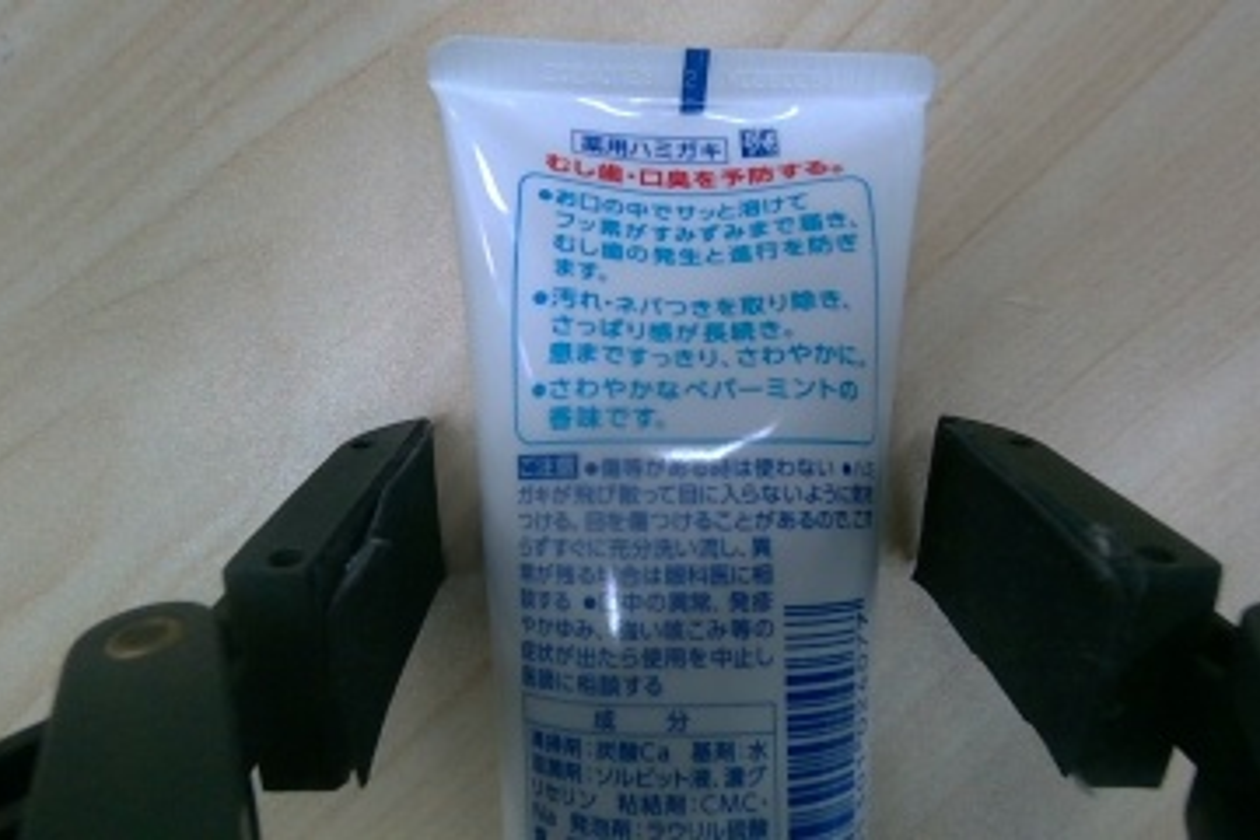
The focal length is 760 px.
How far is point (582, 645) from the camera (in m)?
0.079
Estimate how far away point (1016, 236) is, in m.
0.107
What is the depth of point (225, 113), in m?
0.100
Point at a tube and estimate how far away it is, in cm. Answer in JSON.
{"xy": [687, 180], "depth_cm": 9.3}
